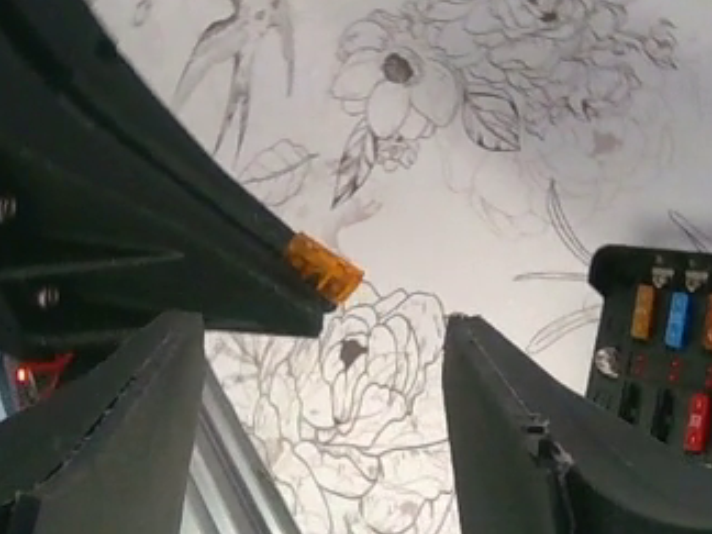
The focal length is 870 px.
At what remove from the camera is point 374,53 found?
47.5 centimetres

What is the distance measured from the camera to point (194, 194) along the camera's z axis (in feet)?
0.669

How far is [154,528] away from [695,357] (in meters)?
0.248

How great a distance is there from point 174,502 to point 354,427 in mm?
292

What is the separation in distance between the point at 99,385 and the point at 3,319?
0.420 ft

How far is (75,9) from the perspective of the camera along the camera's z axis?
20.0 centimetres

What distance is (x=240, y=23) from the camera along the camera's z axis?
0.548m

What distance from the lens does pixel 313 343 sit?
1.452ft

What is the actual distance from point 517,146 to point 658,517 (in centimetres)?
35.6

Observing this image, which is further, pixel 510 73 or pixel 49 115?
pixel 510 73

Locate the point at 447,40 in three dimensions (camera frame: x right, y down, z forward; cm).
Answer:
(4.7, -11.8, 44.8)

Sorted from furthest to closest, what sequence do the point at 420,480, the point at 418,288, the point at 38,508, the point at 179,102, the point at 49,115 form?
1. the point at 179,102
2. the point at 418,288
3. the point at 420,480
4. the point at 49,115
5. the point at 38,508

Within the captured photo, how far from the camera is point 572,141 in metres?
0.392

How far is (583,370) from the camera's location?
1.180 ft

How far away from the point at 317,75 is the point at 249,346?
0.159m

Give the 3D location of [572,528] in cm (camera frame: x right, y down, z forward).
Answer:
(1.8, 2.2, 7.3)

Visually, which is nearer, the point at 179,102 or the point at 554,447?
the point at 554,447

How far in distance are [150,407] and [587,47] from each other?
0.344m

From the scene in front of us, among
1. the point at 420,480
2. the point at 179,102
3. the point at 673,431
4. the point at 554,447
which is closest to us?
the point at 554,447

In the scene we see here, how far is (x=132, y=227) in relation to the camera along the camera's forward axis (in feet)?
0.655

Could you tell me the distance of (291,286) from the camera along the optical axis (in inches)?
8.08

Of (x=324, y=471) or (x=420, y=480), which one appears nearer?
(x=420, y=480)

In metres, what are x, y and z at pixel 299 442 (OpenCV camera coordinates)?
(-0.028, 0.086, 0.429)
